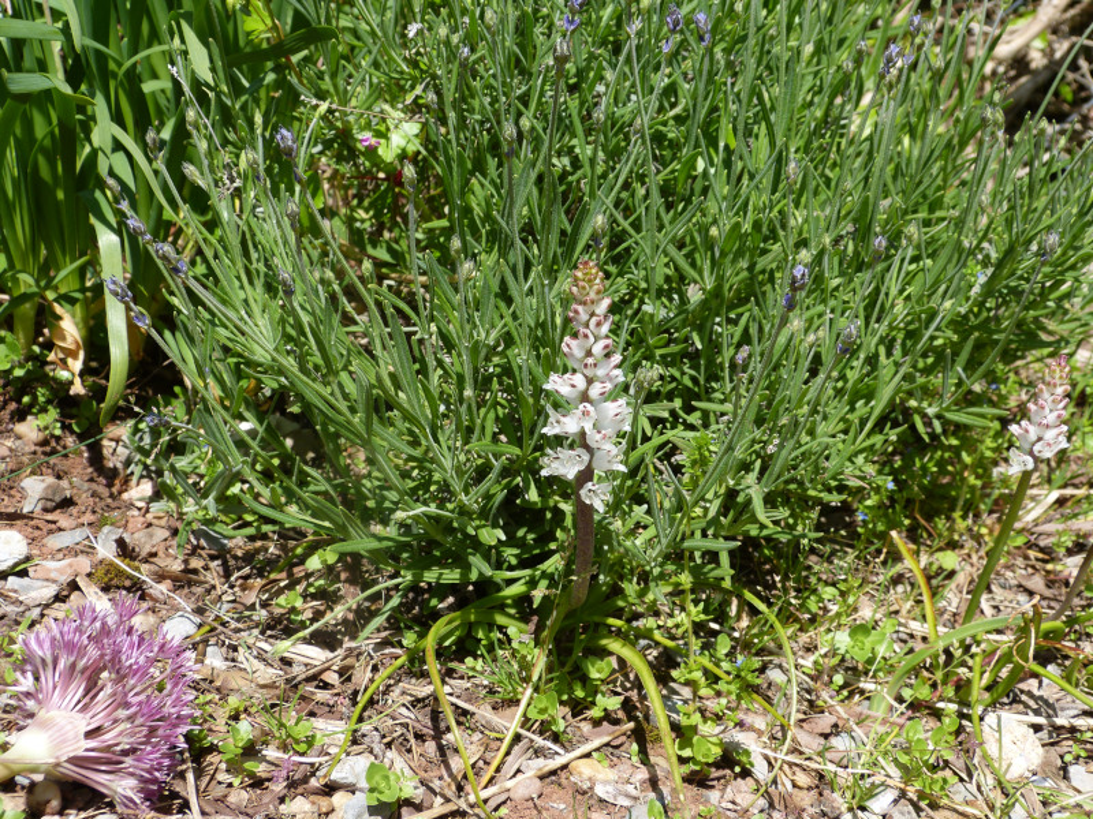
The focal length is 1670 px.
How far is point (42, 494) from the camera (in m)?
0.87
